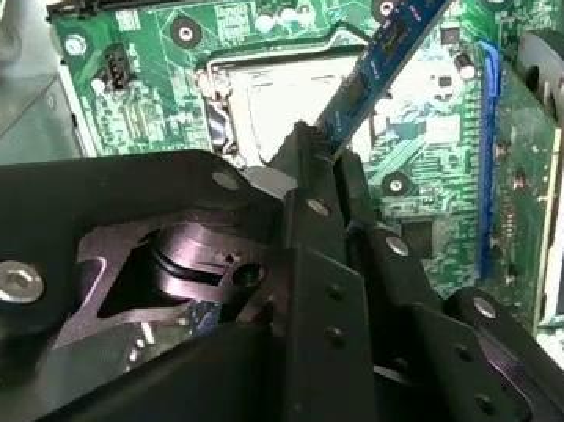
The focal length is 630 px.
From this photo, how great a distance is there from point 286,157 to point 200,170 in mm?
41

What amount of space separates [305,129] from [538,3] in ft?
0.380

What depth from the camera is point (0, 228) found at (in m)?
0.079

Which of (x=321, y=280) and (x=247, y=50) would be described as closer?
(x=321, y=280)

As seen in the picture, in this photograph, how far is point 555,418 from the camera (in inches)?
4.05

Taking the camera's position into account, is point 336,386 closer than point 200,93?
Yes

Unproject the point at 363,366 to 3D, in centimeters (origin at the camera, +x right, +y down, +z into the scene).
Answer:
(1.1, 2.1, 8.3)

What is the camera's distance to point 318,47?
23.3cm

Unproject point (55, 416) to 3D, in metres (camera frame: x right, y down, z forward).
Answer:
(-0.024, 0.022, 0.066)

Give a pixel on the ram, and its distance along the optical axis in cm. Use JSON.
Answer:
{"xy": [407, 24], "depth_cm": 15.3}

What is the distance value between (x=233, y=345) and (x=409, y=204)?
7.71 inches

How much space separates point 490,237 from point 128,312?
0.614 ft

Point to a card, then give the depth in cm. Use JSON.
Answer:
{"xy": [556, 196], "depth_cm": 18.5}

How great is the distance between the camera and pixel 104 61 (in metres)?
0.240

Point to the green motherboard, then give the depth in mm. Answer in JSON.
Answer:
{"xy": [165, 47], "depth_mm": 237}

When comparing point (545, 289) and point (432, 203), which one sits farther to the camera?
point (432, 203)

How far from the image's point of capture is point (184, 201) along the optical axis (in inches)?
4.13

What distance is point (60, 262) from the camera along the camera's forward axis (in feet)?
0.260

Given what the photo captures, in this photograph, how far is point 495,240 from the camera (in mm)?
249

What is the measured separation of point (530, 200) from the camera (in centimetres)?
20.0
